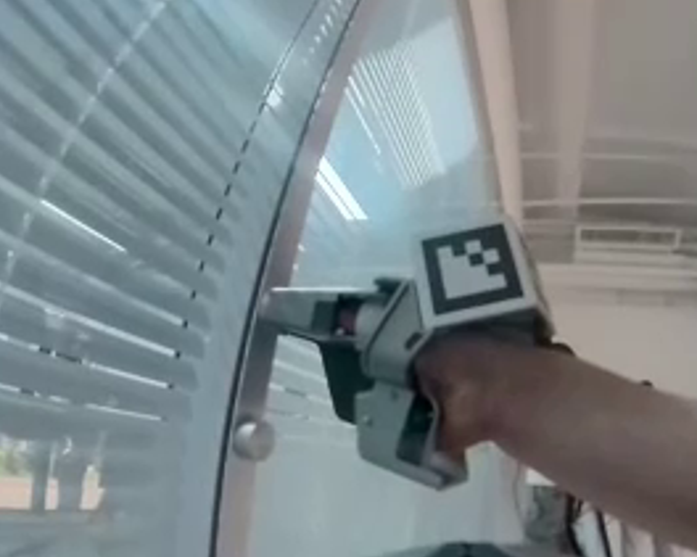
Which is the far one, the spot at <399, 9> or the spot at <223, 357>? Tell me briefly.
I'd go with the spot at <399, 9>.
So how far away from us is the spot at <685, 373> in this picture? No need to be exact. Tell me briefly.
2.46 meters.
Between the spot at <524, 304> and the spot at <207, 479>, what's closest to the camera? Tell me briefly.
The spot at <524, 304>, by the look of it.
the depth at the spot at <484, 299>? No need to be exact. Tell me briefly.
The spot at <484, 299> sits about 0.21 meters away.
